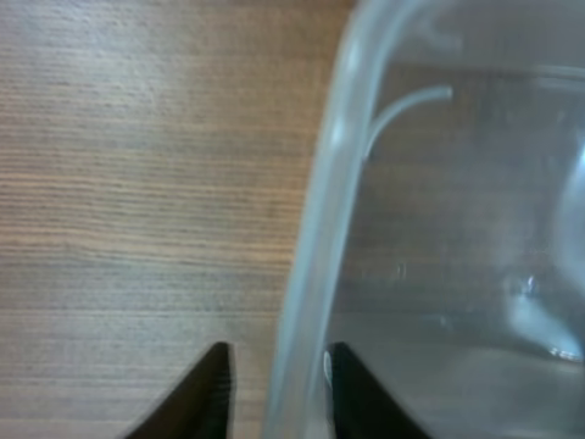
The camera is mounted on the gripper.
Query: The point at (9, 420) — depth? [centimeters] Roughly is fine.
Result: 20 centimeters
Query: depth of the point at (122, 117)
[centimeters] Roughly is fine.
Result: 15 centimeters
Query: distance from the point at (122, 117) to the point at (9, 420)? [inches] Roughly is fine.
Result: 7 inches
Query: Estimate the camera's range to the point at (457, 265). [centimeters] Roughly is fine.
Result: 17 centimeters
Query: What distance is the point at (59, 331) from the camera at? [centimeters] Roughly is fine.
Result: 18 centimeters
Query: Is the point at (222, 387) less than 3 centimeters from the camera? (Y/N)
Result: N
